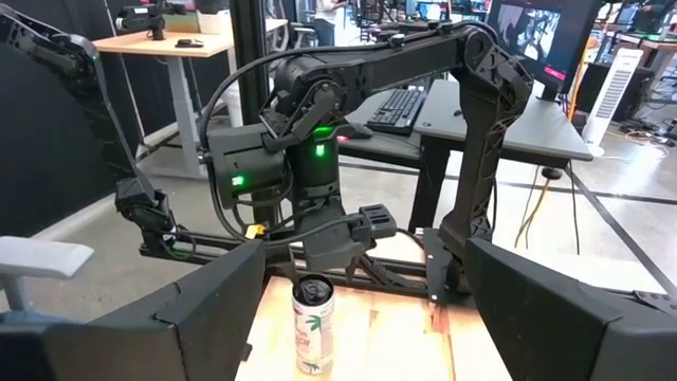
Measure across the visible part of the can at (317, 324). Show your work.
Real size ≈ 5.0 cm
Endpoints: (295, 324), (331, 324)
Apparent size = 331 − 295 = 36 px
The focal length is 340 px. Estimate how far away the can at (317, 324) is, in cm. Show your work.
Distance = focal length × real size / apparent size = 340 × 5.0 / 36 = 47.2 cm
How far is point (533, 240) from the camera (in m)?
2.102
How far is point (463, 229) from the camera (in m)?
0.544
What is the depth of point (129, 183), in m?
0.618
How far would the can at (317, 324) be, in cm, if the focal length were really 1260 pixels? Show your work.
Distance = focal length × real size / apparent size = 1260 × 5.0 / 36 = 175.0 cm
